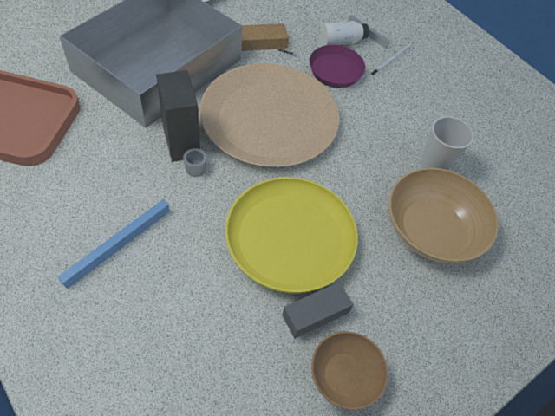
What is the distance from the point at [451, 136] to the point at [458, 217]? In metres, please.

0.141

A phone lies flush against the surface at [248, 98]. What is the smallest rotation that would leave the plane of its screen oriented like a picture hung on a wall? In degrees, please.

90

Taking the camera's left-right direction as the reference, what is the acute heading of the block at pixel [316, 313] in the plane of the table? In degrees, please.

27

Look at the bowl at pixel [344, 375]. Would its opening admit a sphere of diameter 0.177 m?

no

